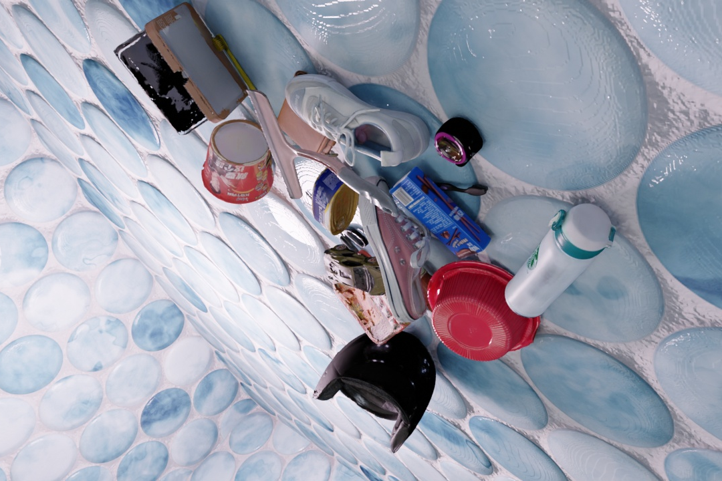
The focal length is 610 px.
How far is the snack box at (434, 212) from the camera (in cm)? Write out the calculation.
Opposite edges: (400, 179), (482, 251)
Physical span across the view ≈ 16.5 cm
Span in pixels = √((482 − 400)² + (251 − 179)²) = 109 px
Depth = focal length × physical span ÷ span in pixels = 610 × 16.5 ÷ 109 = 92.3 cm
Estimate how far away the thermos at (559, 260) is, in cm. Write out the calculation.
Opposite edges: (603, 210), (508, 306)
Physical span across the view ≈ 17.6 cm
Span in pixels = √((603 − 508)² + (306 − 210)²) = 135 px
Depth = focal length × physical span ÷ span in pixels = 610 × 17.6 ÷ 135 = 79.5 cm
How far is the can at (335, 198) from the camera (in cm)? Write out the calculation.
Opposite edges: (313, 185), (352, 220)
Physical span across the view ≈ 9.1 cm
Span in pixels = √((352 − 313)² + (220 − 185)²) = 52 px
Depth = focal length × physical span ÷ span in pixels = 610 × 9.1 ÷ 52 = 106.8 cm
